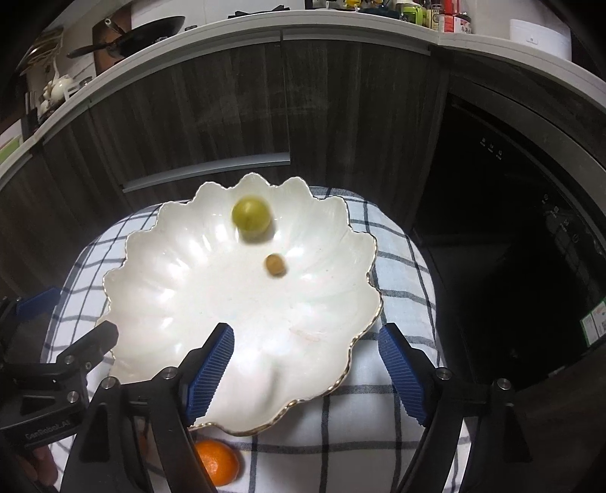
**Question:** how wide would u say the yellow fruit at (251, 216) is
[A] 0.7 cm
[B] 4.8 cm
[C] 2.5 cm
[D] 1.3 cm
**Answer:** [B]

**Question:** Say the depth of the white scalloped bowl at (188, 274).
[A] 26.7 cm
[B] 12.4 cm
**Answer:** [A]

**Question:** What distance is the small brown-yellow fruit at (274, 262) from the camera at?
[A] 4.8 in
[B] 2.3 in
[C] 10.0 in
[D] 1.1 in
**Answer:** [C]

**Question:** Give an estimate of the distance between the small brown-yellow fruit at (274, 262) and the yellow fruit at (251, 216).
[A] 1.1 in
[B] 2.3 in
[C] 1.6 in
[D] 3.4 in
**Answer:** [B]

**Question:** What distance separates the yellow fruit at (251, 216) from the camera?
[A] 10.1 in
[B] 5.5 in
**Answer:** [A]

